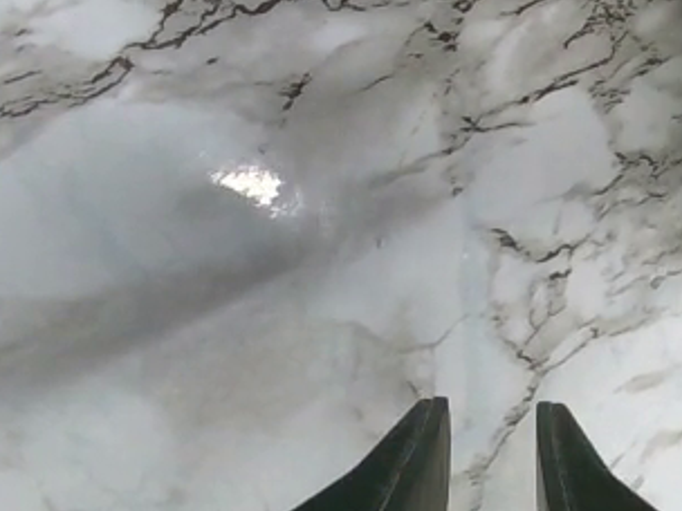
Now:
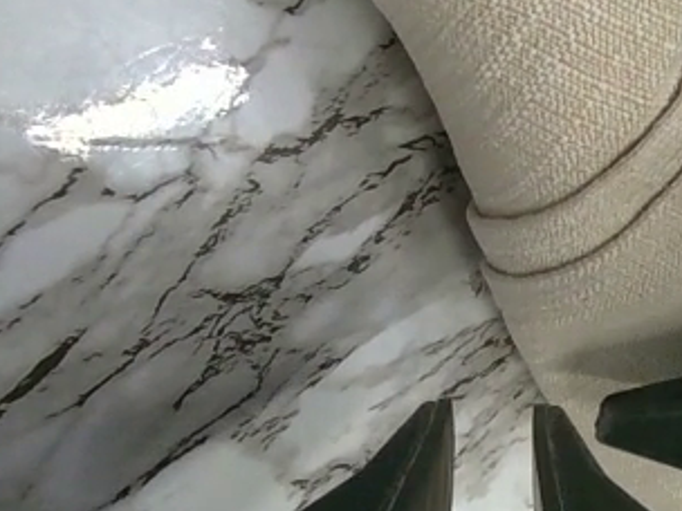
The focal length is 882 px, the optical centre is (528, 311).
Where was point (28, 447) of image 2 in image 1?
[491, 26]
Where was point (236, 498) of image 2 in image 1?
[586, 142]
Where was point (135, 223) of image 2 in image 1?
out of view
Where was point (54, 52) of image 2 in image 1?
out of view
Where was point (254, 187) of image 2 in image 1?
out of view
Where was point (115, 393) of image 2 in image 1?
[540, 10]
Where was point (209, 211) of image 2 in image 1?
out of view
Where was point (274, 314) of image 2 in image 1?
out of view
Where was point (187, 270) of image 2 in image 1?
out of view
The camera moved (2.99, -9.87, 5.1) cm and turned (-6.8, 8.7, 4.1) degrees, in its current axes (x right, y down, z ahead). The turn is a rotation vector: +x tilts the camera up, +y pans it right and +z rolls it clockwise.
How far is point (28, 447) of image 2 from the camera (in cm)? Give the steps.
In image 1: (491, 26)
Lens distortion: small
With the camera's turn undone = (491, 26) rotated by (6.8, -8.7, -4.1) degrees = (324, -94)
Parallax in y = -94 - 447 = -541 px
Pixels from centre = -94 - 311 = -405 px
Depth = (focal length * move down - pixels from centre * move ahead) / parallax = (882 * (-9.87) - (-405) * 5.1) / (-541) = (-8705.34 - (-2065.5)) / (-541) = -6639.84 / (-541) = 12.3 cm
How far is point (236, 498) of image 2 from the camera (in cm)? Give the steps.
In image 1: (586, 142)
Lens distortion: small
With the camera's turn undone = (586, 142) rotated by (6.8, -8.7, -4.1) degrees = (435, 31)
Parallax in y = 31 - 498 = -467 px
Pixels from centre = 31 - 311 = -280 px
Depth = (focal length * move down - pixels from centre * move ahead) / parallax = (882 * (-9.87) - (-280) * 5.1) / (-467) = (-8705.34 - (-1428)) / (-467) = -7277.34 / (-467) = 15.6 cm
